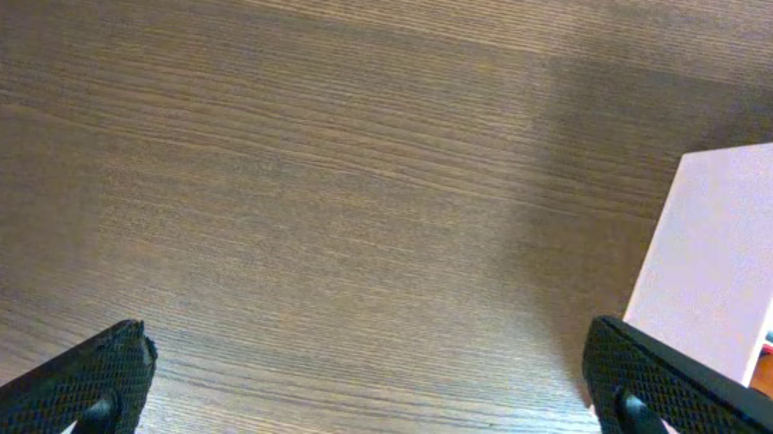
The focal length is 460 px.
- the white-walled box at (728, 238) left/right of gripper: Right.
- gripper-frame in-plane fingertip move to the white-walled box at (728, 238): Right: 19 centimeters; down: 6 centimeters.
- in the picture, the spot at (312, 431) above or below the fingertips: Below.
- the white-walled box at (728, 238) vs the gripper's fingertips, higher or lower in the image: Higher.
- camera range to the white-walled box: 24 centimeters.
